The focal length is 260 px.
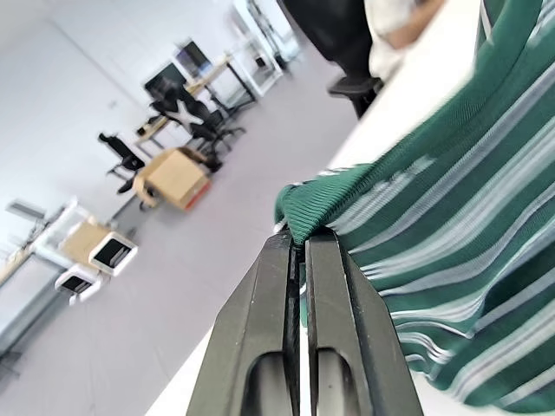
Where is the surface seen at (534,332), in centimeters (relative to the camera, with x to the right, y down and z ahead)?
(14.5, 6.5, 15.0)

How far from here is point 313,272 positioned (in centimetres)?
6.8

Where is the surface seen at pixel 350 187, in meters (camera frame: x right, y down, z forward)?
(0.022, -0.011, 0.087)

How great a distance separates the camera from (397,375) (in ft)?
0.17

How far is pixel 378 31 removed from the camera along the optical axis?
849mm

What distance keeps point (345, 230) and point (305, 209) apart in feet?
0.06

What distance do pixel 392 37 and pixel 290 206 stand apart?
3.261 ft

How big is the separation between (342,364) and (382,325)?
0.01 meters

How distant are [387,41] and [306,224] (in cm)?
101.2

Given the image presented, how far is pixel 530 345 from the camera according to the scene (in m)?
0.15

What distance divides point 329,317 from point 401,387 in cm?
1.8

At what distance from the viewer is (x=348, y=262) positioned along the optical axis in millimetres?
71

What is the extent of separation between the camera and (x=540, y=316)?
0.15 meters

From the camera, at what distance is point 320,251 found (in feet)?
0.24

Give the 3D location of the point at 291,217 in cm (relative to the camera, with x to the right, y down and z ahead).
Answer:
(0.2, -0.1, 8.9)

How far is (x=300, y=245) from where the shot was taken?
8.2 cm

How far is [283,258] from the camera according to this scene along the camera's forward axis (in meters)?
0.07
